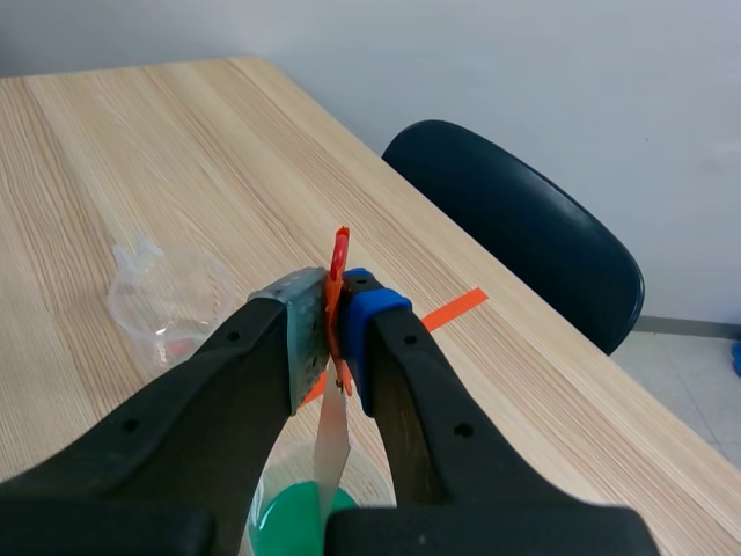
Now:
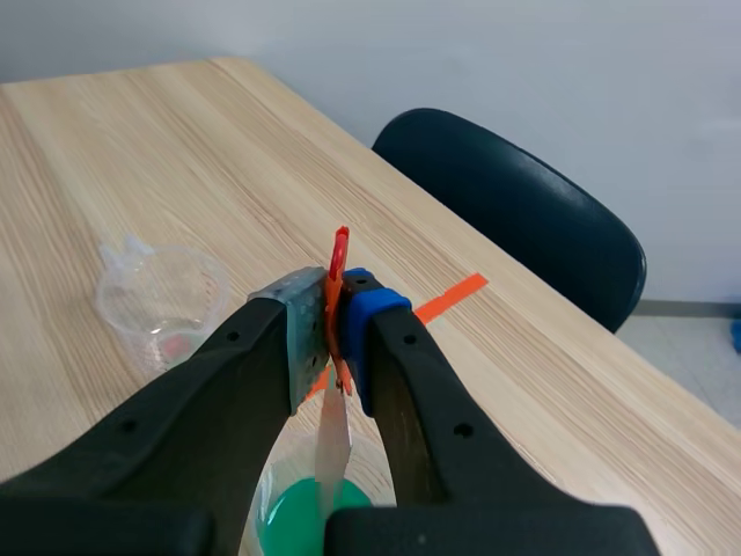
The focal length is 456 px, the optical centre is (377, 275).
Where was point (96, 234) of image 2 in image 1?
[109, 231]
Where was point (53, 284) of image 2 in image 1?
[66, 278]
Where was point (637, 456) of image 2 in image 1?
[622, 478]
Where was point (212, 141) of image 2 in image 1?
[225, 143]
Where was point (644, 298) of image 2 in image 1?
[644, 316]
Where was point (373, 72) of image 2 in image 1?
[387, 79]
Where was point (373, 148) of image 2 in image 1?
[383, 157]
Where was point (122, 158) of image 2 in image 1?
[137, 155]
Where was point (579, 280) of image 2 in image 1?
[577, 300]
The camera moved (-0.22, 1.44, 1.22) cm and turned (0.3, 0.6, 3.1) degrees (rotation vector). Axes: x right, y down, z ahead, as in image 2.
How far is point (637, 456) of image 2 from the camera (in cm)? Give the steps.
Same point in image 1: (622, 478)
Lens distortion: small
Corrected for the turn = (622, 478) rotated by (-0.3, -0.6, -3.1) degrees = (627, 466)
Shift in x = 627 - 637 = -10 px
Pixels from centre = 627 - 377 = 250 px
Depth = (focal length * move right - pixels from centre * move ahead) / shift = (456 * (-0.22) - 250 * 1.22) / (-10) = (-100.32 - 305) / (-10) = -405.32 / (-10) = 40.5 cm
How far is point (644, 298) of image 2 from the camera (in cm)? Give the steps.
Same point in image 1: (644, 316)
Lens distortion: small
Corrected for the turn = (644, 316) rotated by (-0.3, -0.6, -3.1) degrees = (640, 304)
Shift in y = 304 - 298 = 6 px, too small to triangulate
Depth ~ 147.4 cm
